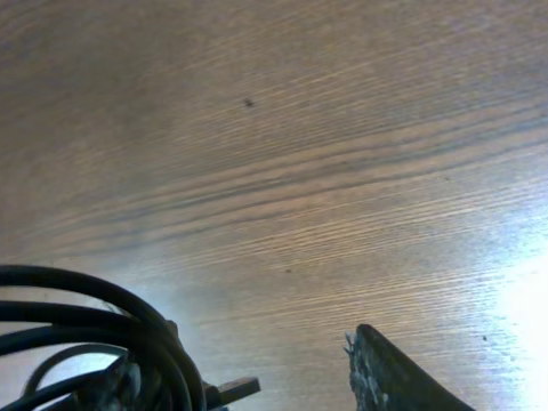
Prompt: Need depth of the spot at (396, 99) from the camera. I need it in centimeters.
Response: 20.9 centimeters

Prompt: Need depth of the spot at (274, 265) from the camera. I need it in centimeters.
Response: 25.1 centimeters

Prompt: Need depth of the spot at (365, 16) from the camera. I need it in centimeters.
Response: 20.2 centimeters

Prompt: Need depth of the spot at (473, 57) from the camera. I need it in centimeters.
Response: 19.5 centimeters

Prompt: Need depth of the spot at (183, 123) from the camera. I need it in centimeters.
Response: 24.1 centimeters

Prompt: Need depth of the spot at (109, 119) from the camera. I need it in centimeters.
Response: 25.2 centimeters

